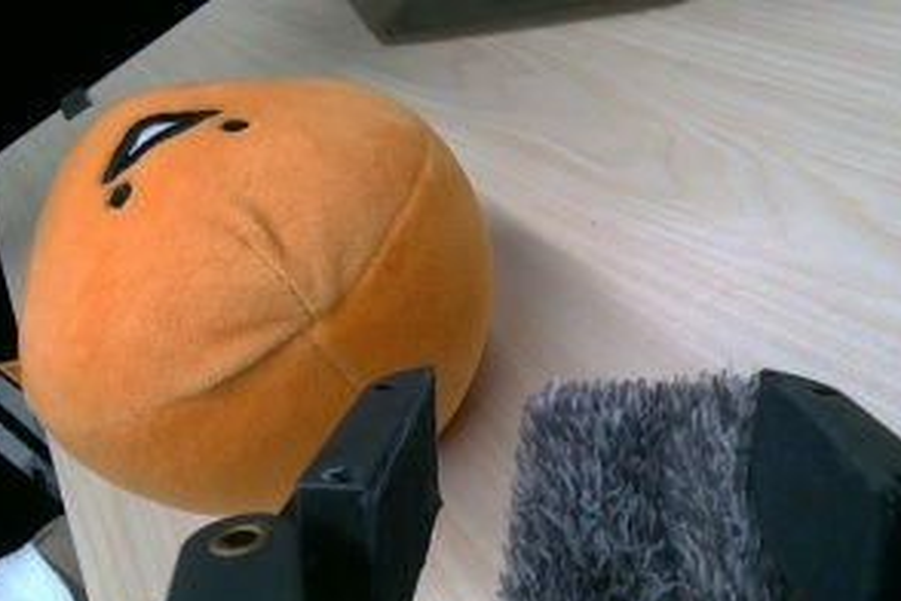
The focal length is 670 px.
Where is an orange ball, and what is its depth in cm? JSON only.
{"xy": [262, 268], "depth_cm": 12.9}
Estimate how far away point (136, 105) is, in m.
0.15
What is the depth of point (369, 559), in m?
0.07
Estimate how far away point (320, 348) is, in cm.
13.6
